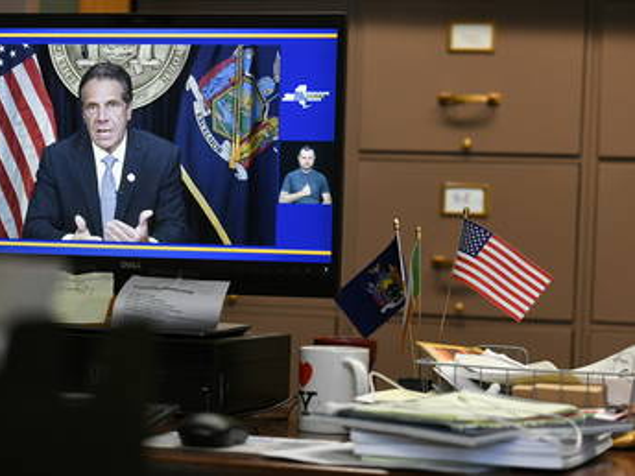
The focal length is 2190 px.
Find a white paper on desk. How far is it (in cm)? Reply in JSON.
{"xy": [170, 303], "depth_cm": 277.6}
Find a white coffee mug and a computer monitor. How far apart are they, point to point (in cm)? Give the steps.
White coffee mug: at (329, 382), depth ≈ 268.1 cm
Computer monitor: at (181, 102), depth ≈ 286.2 cm
Gap in the image plane ≈ 39.8 cm
Depth gap = 286.2 - 268.1 = 18.1 cm
Total distance = sqrt(gap in the image plane^2 + depth gap^2) = sqrt(39.8^2 + 18.1^2) = 43.7 cm
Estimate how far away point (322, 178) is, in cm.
283.3
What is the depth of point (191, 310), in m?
2.77
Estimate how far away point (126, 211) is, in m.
2.87
